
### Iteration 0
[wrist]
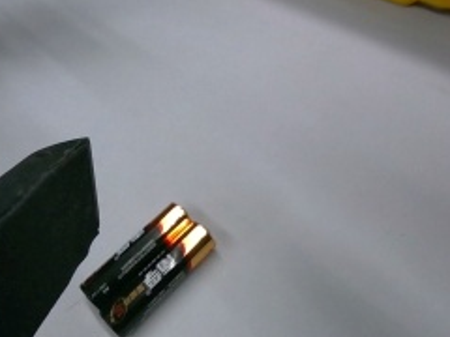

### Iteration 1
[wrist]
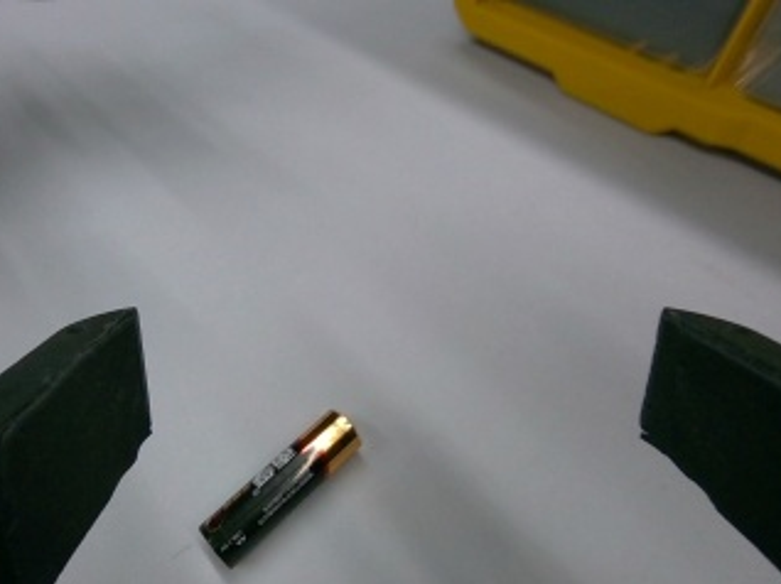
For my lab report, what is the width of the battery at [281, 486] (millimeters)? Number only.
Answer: 11
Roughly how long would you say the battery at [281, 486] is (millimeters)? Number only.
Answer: 48
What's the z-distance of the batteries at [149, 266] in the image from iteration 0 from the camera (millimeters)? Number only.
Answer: 157
